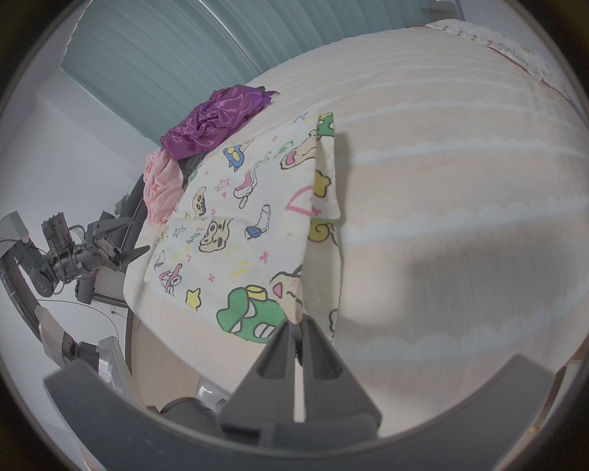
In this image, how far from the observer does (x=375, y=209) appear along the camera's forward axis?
107 millimetres

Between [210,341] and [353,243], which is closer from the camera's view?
[353,243]

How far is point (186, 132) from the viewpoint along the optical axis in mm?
322

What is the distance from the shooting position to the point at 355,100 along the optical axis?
0.569 feet

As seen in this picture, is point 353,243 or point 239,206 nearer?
point 353,243

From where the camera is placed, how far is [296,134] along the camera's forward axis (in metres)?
0.121

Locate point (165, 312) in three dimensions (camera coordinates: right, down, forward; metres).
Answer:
(-0.204, 0.120, 0.193)

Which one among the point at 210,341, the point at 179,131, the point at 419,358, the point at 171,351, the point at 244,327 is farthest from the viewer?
the point at 179,131

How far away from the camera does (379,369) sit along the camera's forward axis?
68mm

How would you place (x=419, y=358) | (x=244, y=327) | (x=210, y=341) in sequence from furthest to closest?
1. (x=210, y=341)
2. (x=244, y=327)
3. (x=419, y=358)

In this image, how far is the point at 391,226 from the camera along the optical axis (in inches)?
3.80

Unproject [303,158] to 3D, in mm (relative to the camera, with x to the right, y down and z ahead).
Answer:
(6, -51, 99)

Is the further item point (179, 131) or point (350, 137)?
point (179, 131)

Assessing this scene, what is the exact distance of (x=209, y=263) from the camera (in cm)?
12.9

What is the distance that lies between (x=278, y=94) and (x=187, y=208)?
0.386 meters

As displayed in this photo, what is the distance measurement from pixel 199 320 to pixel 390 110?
326 millimetres

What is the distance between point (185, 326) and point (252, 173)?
0.199 meters

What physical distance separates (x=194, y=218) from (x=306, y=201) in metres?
0.157

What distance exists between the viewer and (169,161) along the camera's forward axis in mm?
325

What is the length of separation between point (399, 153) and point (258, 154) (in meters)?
0.134

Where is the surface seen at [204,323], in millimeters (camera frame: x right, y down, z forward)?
(-97, 95, 144)

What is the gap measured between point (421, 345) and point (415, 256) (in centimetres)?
5.3

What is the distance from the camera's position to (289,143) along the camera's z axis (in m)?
0.121
